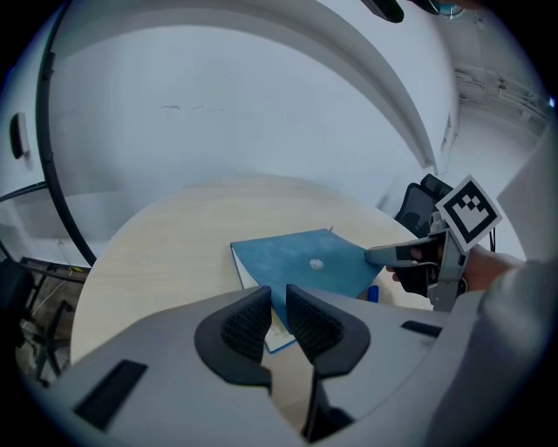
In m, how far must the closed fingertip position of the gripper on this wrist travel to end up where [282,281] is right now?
0.047

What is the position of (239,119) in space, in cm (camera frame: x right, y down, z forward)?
(-15.6, -41.0, 43.5)

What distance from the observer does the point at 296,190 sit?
505 millimetres

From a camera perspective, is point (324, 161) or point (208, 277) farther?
point (324, 161)

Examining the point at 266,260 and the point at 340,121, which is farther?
the point at 340,121

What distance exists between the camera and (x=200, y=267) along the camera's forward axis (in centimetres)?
16.3

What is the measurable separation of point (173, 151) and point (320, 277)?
0.642 metres

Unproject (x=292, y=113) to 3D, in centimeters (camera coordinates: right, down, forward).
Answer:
(6.2, -48.3, 48.4)

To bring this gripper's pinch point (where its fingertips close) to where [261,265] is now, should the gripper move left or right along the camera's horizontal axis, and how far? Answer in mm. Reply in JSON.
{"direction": "left", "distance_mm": 31}

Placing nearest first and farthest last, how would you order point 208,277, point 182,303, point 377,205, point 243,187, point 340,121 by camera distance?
1. point 182,303
2. point 208,277
3. point 243,187
4. point 340,121
5. point 377,205

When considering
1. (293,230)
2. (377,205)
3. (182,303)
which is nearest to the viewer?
(182,303)

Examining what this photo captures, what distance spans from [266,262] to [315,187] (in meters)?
0.533

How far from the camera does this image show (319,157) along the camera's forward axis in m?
0.661

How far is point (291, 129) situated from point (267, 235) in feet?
1.748

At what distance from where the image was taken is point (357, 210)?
19.73 inches

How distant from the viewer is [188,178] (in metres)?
0.492

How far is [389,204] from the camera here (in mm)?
1306

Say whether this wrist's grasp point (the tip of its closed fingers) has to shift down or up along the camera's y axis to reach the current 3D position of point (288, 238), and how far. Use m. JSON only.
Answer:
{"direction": "up", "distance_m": 0.024}

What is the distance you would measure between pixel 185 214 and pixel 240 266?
0.574ft

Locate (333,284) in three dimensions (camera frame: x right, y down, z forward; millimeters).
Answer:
(69, 78, 149)

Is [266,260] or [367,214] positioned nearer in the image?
[266,260]

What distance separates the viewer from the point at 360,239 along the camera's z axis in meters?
0.317

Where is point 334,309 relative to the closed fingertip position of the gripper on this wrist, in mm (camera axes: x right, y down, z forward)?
(24, -3, -46)

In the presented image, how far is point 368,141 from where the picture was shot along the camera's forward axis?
70.1 centimetres

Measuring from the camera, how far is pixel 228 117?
41.7cm

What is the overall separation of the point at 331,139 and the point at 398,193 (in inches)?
51.95

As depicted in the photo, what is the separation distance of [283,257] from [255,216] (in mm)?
140
